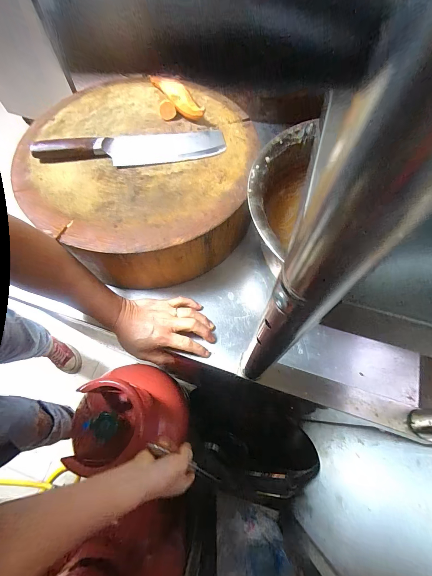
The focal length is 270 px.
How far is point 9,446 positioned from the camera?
0.501m

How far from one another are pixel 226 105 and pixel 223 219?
264 millimetres

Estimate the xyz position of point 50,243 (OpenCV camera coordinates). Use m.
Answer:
(-0.228, -0.061, 0.374)

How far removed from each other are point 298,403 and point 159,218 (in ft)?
3.215

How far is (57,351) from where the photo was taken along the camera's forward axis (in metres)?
1.156

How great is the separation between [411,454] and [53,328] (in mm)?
1281

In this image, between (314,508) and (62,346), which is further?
(62,346)

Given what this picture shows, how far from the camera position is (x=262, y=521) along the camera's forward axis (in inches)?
31.41

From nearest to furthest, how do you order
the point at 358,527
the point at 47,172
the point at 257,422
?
the point at 47,172
the point at 358,527
the point at 257,422

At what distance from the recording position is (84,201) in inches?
16.43

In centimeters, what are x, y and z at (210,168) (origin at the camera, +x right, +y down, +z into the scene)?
(-1.0, -19.8, 45.1)

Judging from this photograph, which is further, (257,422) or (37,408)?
(257,422)

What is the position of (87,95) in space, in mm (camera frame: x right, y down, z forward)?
(-256, -385, 545)

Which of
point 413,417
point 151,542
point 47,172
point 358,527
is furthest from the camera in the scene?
point 151,542

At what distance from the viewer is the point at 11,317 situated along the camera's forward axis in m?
0.688

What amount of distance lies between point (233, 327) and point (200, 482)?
27.69 inches

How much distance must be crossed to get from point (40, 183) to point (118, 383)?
421mm

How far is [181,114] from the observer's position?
0.498 metres

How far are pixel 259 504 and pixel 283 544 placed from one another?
0.119m

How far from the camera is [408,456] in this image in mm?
474

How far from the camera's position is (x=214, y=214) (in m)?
0.408

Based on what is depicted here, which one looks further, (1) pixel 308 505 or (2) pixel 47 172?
(1) pixel 308 505

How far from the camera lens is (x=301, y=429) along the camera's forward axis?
1.032 metres
